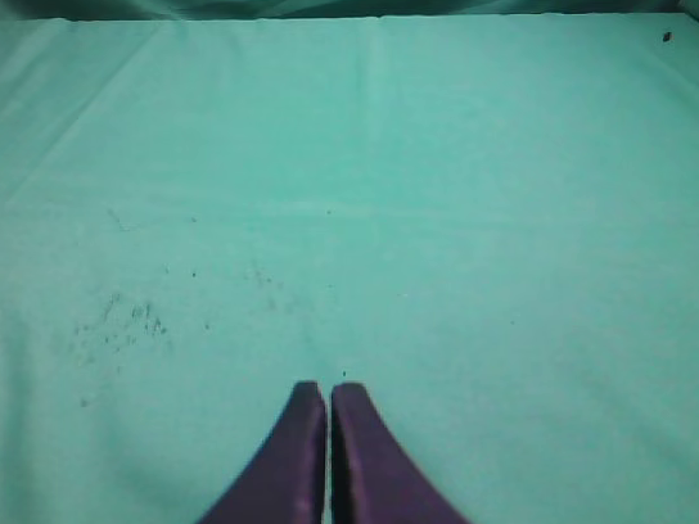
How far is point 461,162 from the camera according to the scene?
42.2 centimetres

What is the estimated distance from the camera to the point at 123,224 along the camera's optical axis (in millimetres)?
387

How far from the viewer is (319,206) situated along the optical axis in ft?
1.282

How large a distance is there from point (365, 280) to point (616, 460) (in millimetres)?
143

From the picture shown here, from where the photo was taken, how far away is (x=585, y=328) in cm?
30.6

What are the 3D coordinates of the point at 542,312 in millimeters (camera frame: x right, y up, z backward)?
(94, -25, -314)

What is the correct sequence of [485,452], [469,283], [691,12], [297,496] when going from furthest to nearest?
[691,12]
[469,283]
[485,452]
[297,496]

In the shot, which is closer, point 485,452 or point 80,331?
point 485,452

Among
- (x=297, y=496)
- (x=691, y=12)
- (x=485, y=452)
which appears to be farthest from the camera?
(x=691, y=12)

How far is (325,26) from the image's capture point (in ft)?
2.056

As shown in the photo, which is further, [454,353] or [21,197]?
[21,197]

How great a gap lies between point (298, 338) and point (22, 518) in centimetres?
13.4

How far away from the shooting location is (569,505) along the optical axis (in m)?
0.240

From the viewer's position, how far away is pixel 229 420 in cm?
27.3

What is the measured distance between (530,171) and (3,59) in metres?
0.519

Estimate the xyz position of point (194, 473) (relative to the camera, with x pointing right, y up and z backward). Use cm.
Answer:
(-6.2, -8.4, -25.4)

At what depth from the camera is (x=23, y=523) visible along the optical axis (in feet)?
0.790

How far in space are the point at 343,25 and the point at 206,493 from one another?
1.644ft

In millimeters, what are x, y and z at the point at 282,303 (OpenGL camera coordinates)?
(-35, -22, -326)

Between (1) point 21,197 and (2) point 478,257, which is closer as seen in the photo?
(2) point 478,257

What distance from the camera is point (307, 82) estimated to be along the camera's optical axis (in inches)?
20.78

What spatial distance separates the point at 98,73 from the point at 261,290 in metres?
0.352

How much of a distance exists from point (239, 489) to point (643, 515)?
20.6 centimetres
